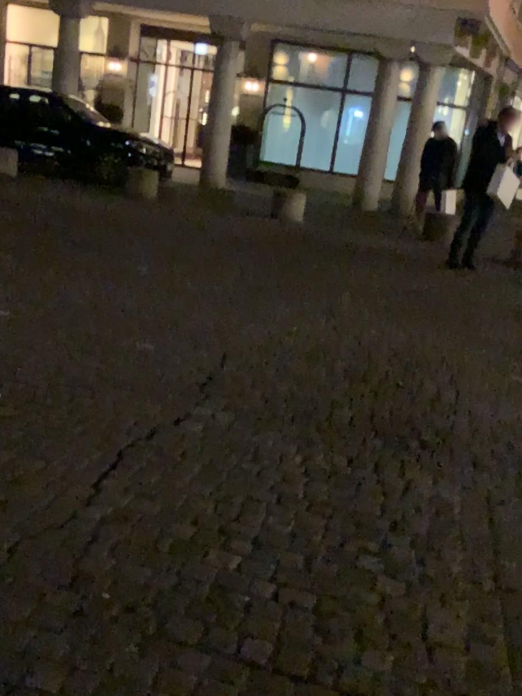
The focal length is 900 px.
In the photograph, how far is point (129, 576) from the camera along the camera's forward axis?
7.70 ft

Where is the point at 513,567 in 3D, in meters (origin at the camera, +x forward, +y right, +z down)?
(2.80, 0.79, 0.69)

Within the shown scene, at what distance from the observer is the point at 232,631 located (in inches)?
85.6

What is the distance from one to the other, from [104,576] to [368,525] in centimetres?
97

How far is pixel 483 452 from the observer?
12.7 ft

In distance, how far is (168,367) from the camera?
171 inches

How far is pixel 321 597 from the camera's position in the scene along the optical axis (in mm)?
2409

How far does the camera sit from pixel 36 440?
10.4 ft

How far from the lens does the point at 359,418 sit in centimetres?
403

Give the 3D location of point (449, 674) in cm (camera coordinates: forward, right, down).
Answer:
(214, 46, 79)

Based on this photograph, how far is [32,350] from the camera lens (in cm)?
427

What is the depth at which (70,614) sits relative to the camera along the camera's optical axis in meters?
2.12

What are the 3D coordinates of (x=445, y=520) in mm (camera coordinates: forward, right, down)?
(3066, 633, 593)
